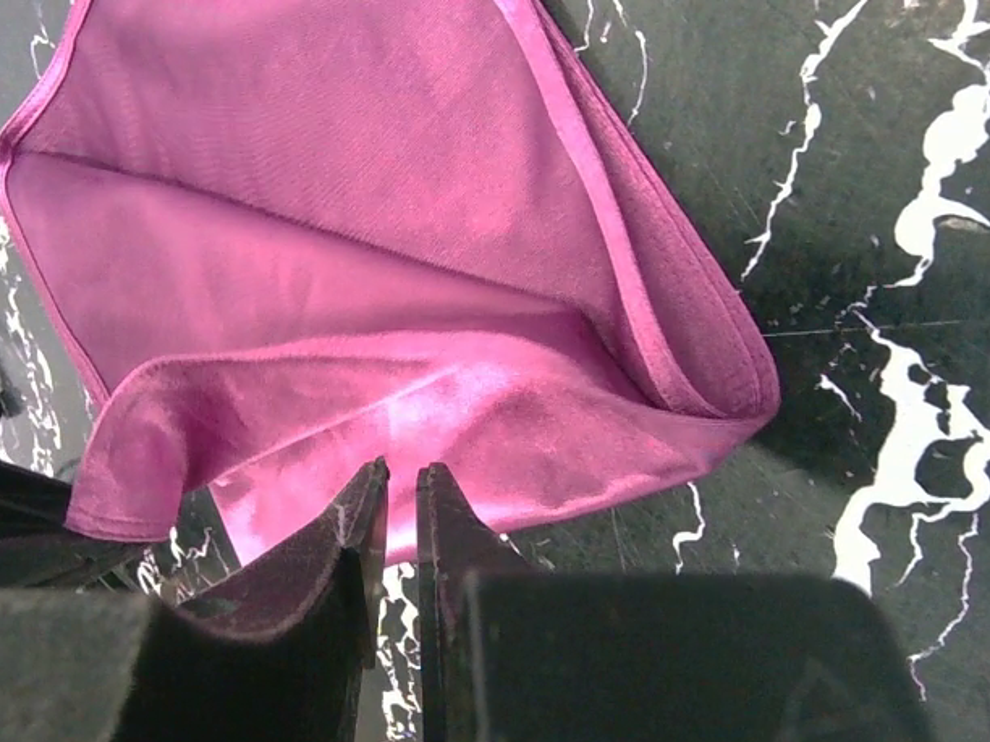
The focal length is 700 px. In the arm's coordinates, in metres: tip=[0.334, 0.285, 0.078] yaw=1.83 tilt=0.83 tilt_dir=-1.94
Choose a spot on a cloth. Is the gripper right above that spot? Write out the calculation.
Cloth: pixel (363, 243)
Going straight down, the gripper lands at: (522, 406)
Offset right in the image ~ -0.068 m
Offset up in the image ~ 0.032 m
Image right, in the arm's axes = (cos(yaw), sin(yaw)) = (cos(1.83), sin(1.83)) = (-0.256, 0.967)
Image up, in the arm's axes = (-sin(yaw), cos(yaw)) = (-0.967, -0.256)
Move = offset right * image right + offset up * image up = -0.068 * (-0.256, 0.967) + 0.032 * (-0.967, -0.256) = (-0.014, -0.074) m
New position = tip + move = (0.334, 0.285) + (-0.014, -0.074) = (0.320, 0.211) m
Length of the move = sqrt((-0.014)**2 + (-0.074)**2) = 0.075 m
Lined up (within 0.02 m)? 0.075 >= 0.02, so no
